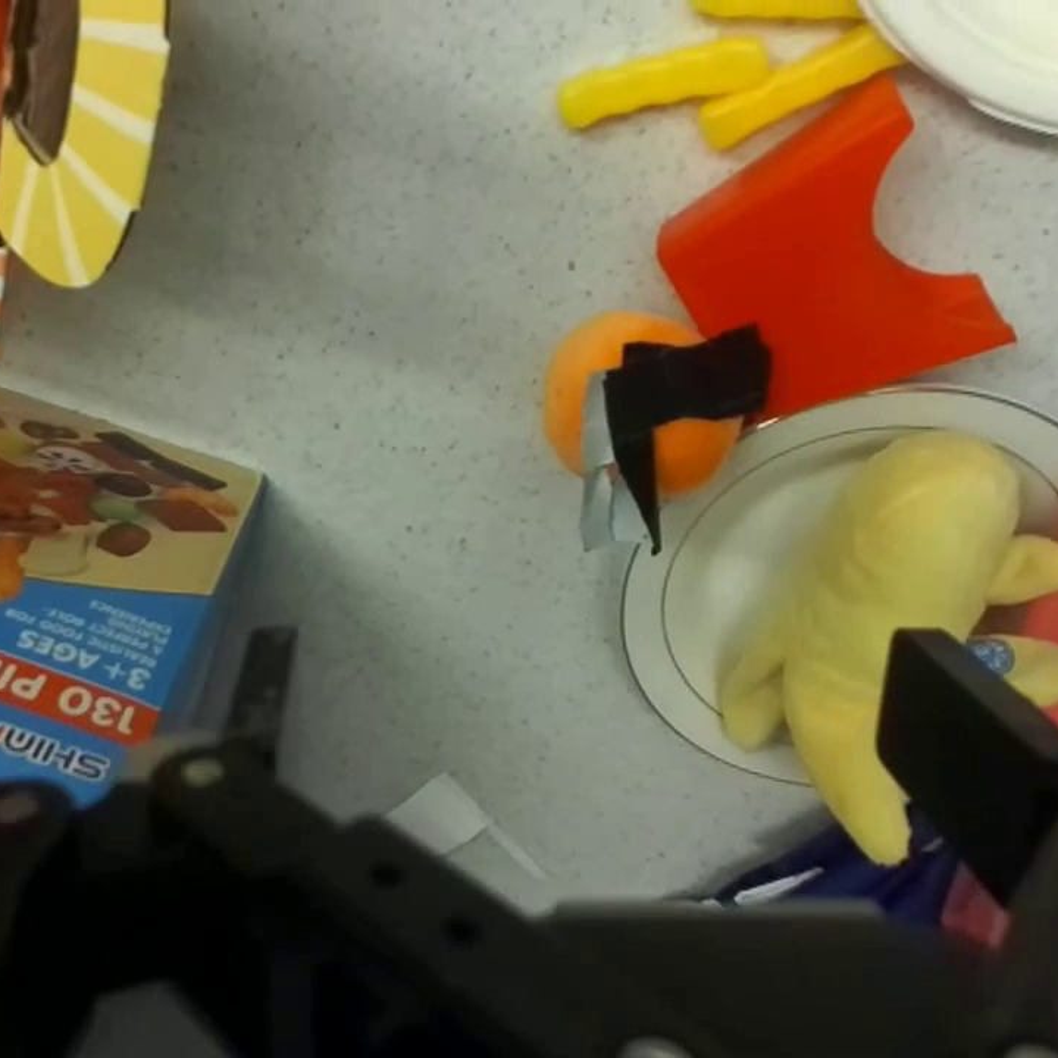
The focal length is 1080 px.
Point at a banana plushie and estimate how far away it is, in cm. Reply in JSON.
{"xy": [914, 560], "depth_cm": 29.4}
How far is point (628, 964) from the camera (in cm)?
8.7
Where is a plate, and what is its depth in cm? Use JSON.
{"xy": [698, 589], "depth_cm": 36.3}
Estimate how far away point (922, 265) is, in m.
0.307
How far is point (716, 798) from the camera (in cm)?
42.3
